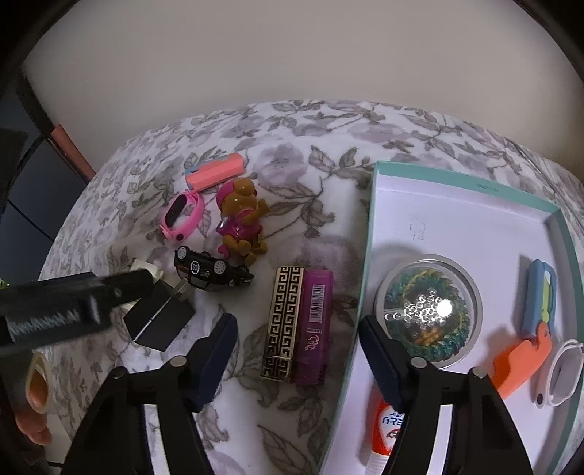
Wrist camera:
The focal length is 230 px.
What is the distance between the camera and the round tin @ [427, 311]?
Answer: 4.3 inches
What is the distance between the camera and the surface at [299, 406]?
Answer: 5.0 inches
What is the distance between the camera and the gold case @ [282, 321]?
Answer: 5.7 inches
What is the distance between the camera and the surface at [459, 335]?
Answer: 3.8 inches
